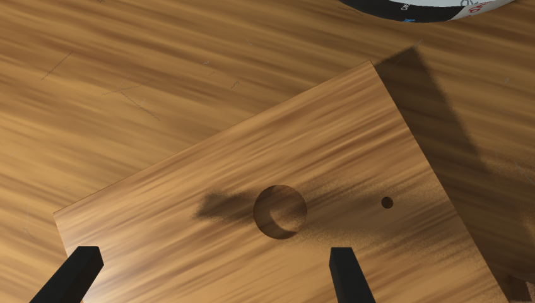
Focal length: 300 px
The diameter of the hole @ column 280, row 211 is 2.5 cm.
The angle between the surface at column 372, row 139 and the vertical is 90 deg.
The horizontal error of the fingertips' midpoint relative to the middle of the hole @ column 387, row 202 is 7.4 cm.
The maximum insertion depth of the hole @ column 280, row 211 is 0.5 cm.
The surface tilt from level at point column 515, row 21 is 0 deg.
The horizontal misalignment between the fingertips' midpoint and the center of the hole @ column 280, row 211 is 2.8 cm.
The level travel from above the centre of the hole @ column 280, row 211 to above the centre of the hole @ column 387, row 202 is 4.9 cm.
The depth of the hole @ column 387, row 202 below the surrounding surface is 0.6 cm.
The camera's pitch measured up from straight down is 9 deg.
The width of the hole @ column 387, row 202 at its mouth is 0.5 cm.
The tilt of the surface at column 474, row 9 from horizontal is 85 deg.
